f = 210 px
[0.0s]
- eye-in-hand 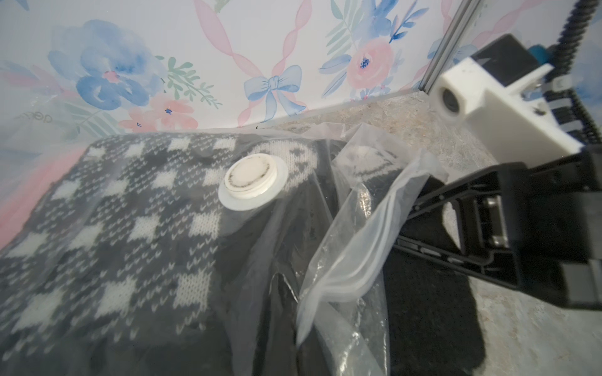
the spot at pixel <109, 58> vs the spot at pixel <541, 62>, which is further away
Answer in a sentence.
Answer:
I'd go with the spot at pixel <109, 58>.
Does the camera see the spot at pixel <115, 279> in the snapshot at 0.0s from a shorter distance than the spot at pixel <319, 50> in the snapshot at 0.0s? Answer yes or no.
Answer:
Yes
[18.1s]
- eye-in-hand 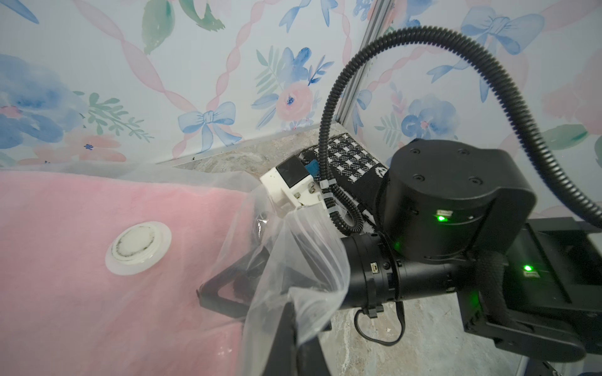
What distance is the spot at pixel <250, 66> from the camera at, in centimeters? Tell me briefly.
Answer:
Depth: 50.8 centimeters.
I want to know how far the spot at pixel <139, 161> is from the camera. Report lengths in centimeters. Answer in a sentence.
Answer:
The spot at pixel <139, 161> sits about 48.4 centimeters away.
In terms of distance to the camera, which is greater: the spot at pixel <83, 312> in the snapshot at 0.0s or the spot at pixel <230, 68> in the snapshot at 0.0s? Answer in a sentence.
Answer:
The spot at pixel <230, 68> in the snapshot at 0.0s is more distant.
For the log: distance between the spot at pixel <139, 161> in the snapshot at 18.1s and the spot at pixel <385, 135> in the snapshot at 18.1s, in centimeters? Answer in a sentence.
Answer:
My estimate is 72.8 centimeters.
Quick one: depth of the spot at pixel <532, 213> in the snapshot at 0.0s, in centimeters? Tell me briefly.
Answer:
Approximately 11.2 centimeters.
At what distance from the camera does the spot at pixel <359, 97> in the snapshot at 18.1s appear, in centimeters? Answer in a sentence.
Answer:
I'd say 76.6 centimeters.
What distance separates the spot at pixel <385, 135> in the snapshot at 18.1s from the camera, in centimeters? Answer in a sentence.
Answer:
I'd estimate 73.5 centimeters.
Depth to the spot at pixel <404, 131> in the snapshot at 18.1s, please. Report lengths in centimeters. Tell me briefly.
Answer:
68.0 centimeters or so.
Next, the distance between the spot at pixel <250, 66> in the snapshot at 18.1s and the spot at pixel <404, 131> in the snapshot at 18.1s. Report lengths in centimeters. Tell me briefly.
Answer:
Best guess: 50.0 centimeters.
